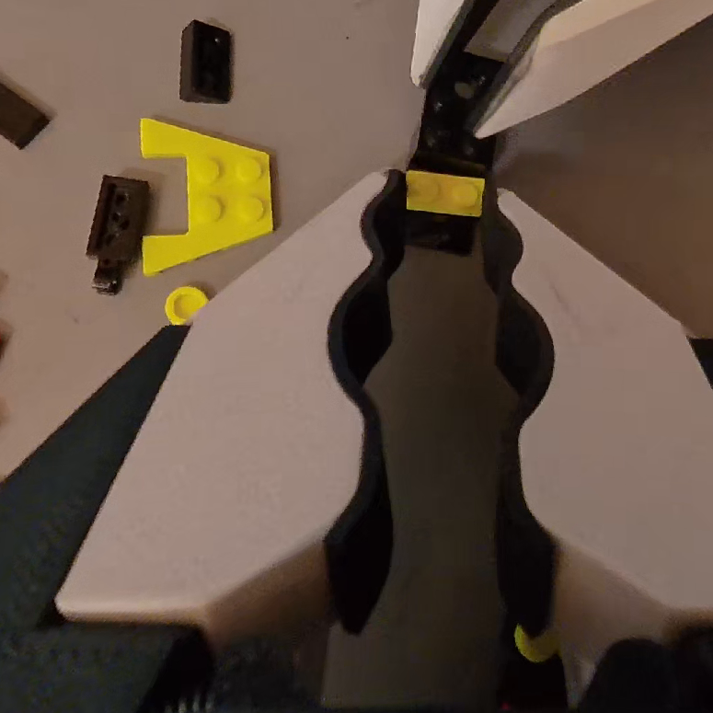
range to the thin black plate at pixel (458, 109):
0.147 m.
less depth (the point at (230, 465) vs the point at (113, 277)):
The point at (230, 465).
more remote of the point at (631, 122) and the point at (169, 476):
The point at (631, 122).
the small yellow plate at pixel (443, 192) z-depth:
0.148 m.
